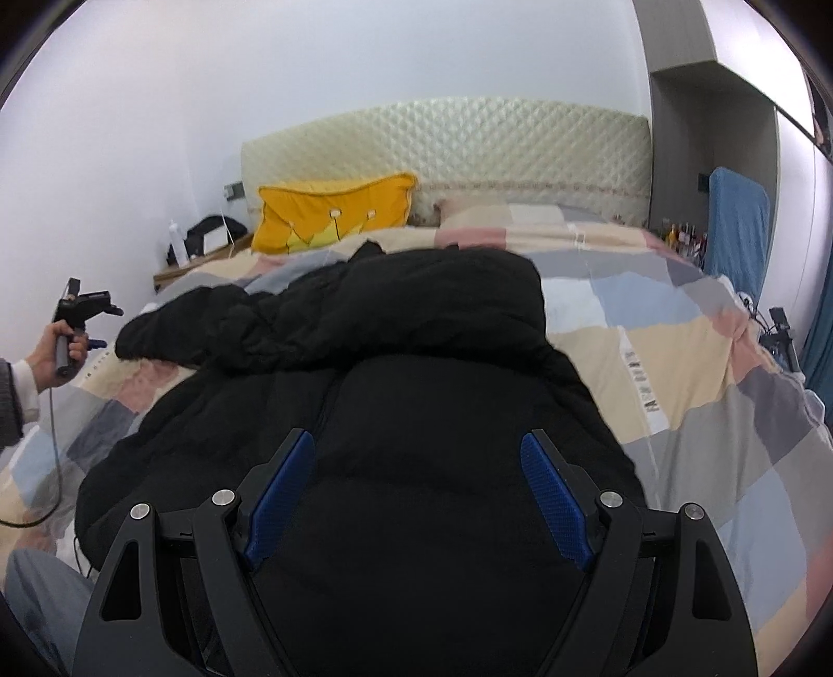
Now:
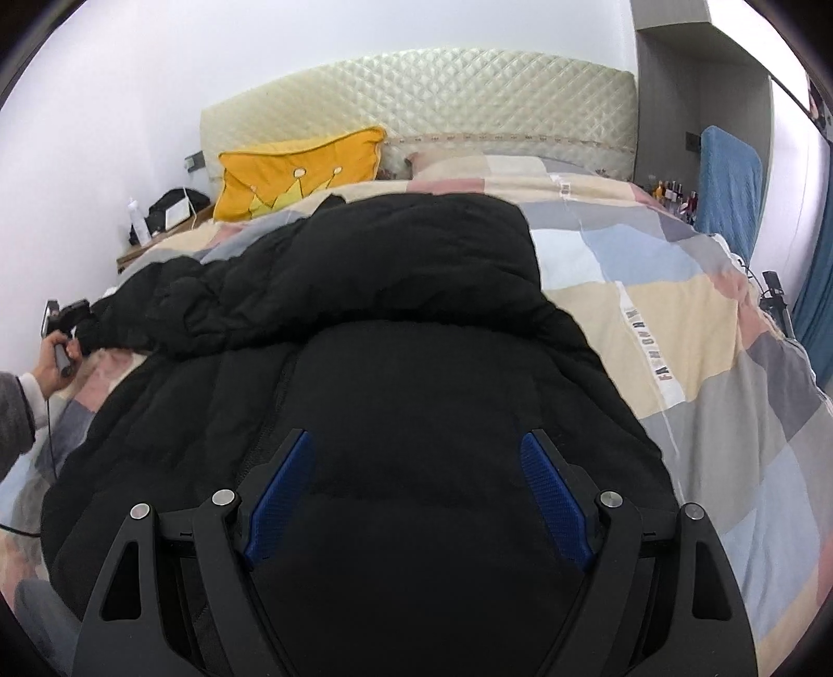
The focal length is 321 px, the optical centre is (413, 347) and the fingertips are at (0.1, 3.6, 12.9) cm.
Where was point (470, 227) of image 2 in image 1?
[488, 281]
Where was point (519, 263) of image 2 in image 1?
[528, 312]
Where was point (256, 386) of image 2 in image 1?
[306, 401]
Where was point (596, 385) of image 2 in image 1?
[585, 412]
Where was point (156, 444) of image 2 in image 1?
[212, 440]
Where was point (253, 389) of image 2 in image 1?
[304, 403]
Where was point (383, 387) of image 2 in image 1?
[411, 406]
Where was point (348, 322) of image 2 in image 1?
[384, 355]
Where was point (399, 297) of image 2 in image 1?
[426, 336]
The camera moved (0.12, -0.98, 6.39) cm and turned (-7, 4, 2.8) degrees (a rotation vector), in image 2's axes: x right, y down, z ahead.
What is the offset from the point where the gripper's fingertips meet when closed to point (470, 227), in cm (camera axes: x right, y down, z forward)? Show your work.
Match in image 1: (488, 281)
Lens distortion: too large to triangulate
Estimated depth ≈ 28.1 cm
Right of the camera ≈ 5.4 cm
Down from the camera ≈ -11.2 cm
Offset = (right, down, depth) - fingertips = (5.4, -11.2, 28.1) - (0.1, 3.6, 12.9) = (5.3, -14.8, 15.2) cm
Between the fingers? no
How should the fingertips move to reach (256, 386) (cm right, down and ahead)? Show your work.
Match in image 1: (306, 401)
Lens distortion: too large to triangulate
Estimated depth ≈ 23.3 cm
Right of the camera ≈ -12.5 cm
Down from the camera ≈ 3.1 cm
Offset = (right, down, depth) - fingertips = (-12.5, 3.1, 23.3) - (0.1, 3.6, 12.9) = (-12.6, -0.5, 10.4) cm
Between the fingers? no
